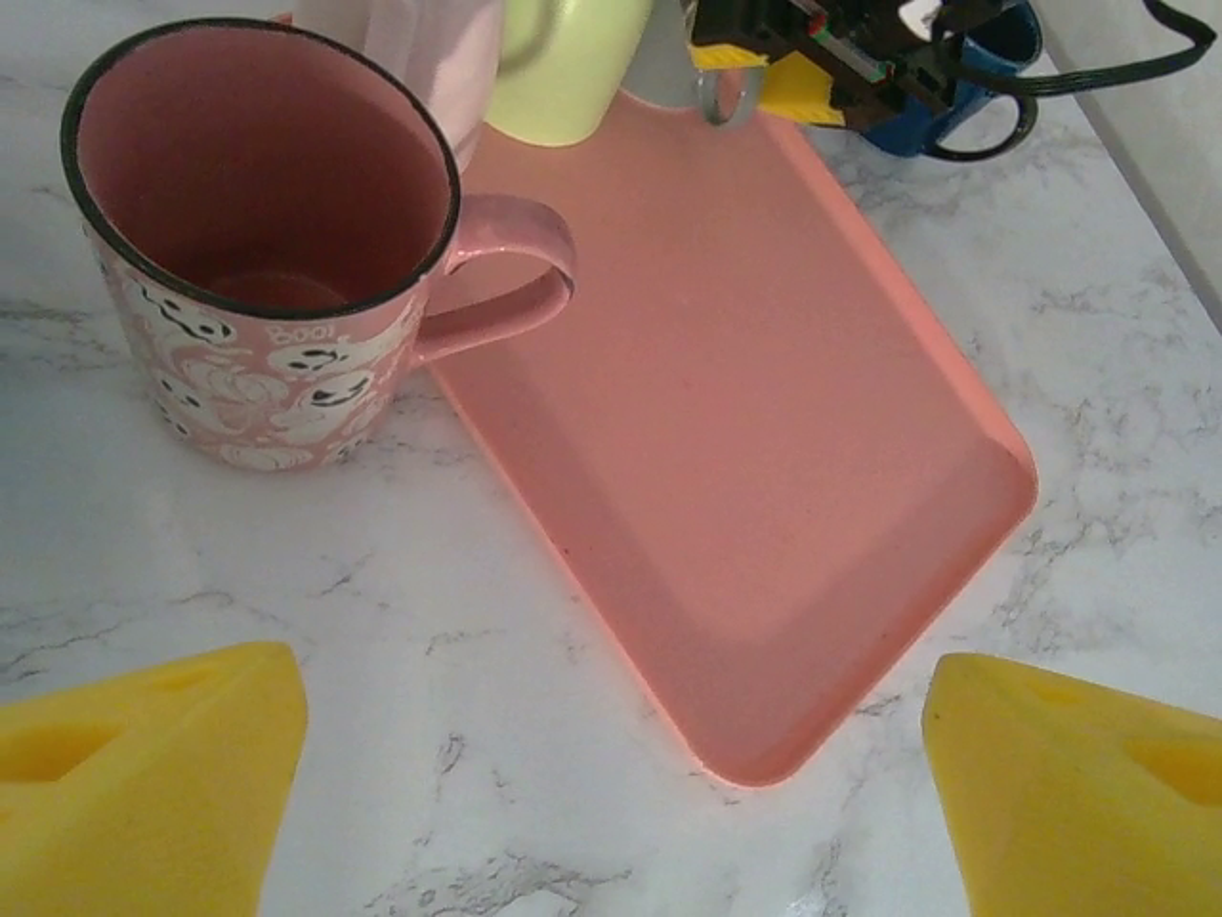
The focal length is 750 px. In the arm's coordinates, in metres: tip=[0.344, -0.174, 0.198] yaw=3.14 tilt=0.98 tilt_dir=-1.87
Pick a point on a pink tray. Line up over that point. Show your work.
Pink tray: at (757, 449)
Going straight down, the gripper lands at: (401, 737)
Gap right in the image ≈ 0.148 m
Gap up in the image ≈ 0.130 m
Image right, in the arm's axes = (cos(yaw), sin(yaw)) = (cos(3.14), sin(3.14)) = (-1.000, 0.002)
Image up, in the arm's axes = (-sin(yaw), cos(yaw)) = (-0.002, -1.000)
Move = gap right × image right + gap up × image up = 0.148 × (-1.000, 0.002) + 0.130 × (-0.002, -1.000) = (-0.148, -0.130) m
Goal = tip + move = (0.344, -0.174) + (-0.148, -0.130) = (0.196, -0.304) m
Length of the move = √((-0.148)² + (-0.130)²) = 0.197 m
Lined up before the move (within 0.02 m)? 0.197 ≥ 0.02, so no
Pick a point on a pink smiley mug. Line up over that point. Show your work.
Pink smiley mug: at (273, 205)
Going straight down, the gripper lands at: (401, 737)
Gap right in the image ≈ -0.068 m
Gap up in the image ≈ 0.157 m
Image right, in the arm's axes = (cos(yaw), sin(yaw)) = (cos(3.14), sin(3.14)) = (-1.000, 0.002)
Image up, in the arm's axes = (-sin(yaw), cos(yaw)) = (-0.002, -1.000)
Move = gap right × image right + gap up × image up = -0.068 × (-1.000, 0.002) + 0.157 × (-0.002, -1.000) = (0.068, -0.157) m
Goal = tip + move = (0.344, -0.174) + (0.068, -0.157) = (0.412, -0.331) m
Length of the move = √(0.068² + (-0.157)²) = 0.171 m
Lined up before the move (within 0.02 m)? 0.171 ≥ 0.02, so no
